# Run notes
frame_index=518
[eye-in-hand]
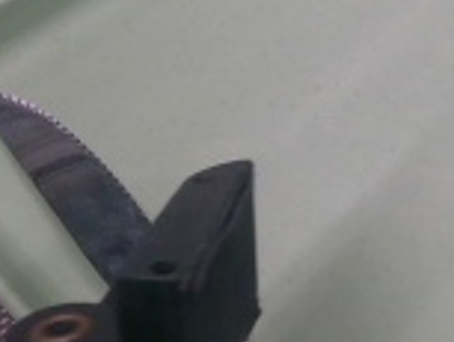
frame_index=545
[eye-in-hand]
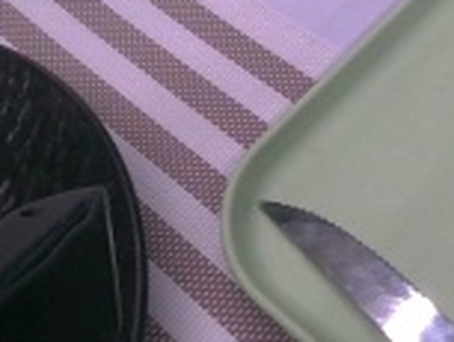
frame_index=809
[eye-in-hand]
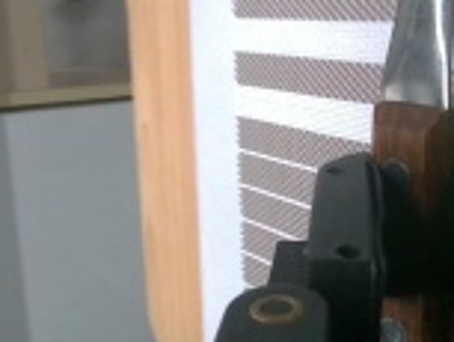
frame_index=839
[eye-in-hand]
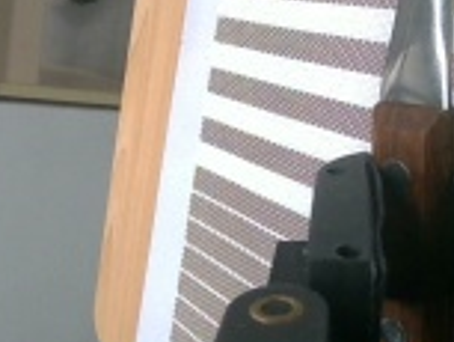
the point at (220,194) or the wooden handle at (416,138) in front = The wooden handle at (416,138).
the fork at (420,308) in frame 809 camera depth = 92 millimeters.
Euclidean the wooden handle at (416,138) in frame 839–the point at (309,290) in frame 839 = 33 millimeters.
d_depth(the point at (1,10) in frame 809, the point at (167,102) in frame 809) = 901 millimeters.
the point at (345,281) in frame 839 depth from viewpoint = 75 millimeters.
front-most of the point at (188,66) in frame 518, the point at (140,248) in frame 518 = The point at (140,248) in frame 518.
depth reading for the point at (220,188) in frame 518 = 95 millimeters.
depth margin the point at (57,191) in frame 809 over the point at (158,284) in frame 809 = 916 millimeters.
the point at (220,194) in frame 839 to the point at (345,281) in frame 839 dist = 215 millimeters.
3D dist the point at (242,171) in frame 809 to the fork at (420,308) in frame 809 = 148 millimeters.
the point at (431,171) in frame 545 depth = 189 millimeters.
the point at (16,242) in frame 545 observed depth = 82 millimeters.
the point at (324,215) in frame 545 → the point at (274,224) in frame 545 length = 15 millimeters.
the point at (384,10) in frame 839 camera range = 212 millimeters.
